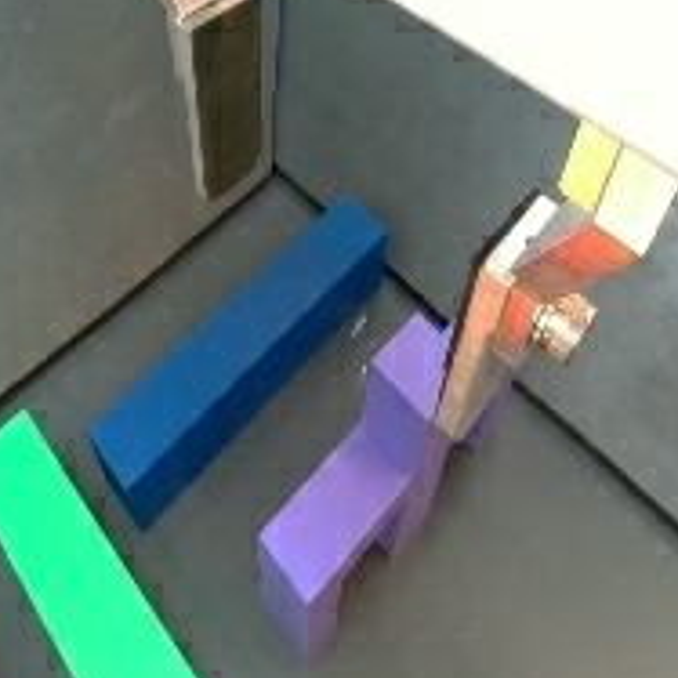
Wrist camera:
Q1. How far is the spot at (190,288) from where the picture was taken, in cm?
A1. 38.3

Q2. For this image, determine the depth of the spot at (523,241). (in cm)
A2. 12.5

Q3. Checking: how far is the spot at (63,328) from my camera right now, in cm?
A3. 34.3

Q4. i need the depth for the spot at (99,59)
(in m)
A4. 0.358

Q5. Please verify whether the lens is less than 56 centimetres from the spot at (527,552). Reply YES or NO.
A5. YES

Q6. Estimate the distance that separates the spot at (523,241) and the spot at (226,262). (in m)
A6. 0.296

